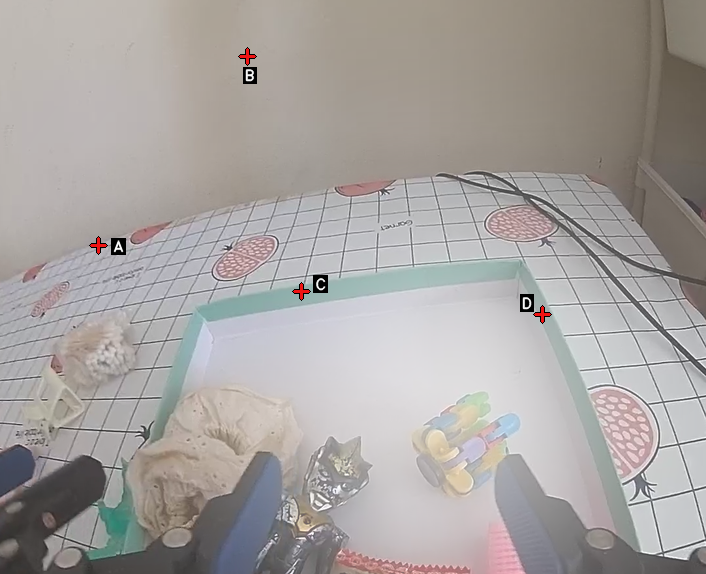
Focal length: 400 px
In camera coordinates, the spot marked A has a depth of 0.518 meters.
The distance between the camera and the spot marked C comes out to 0.269 meters.
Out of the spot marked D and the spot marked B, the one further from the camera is the spot marked B.
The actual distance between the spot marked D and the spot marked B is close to 0.428 meters.
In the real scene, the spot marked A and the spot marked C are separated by 0.436 meters, point to point.
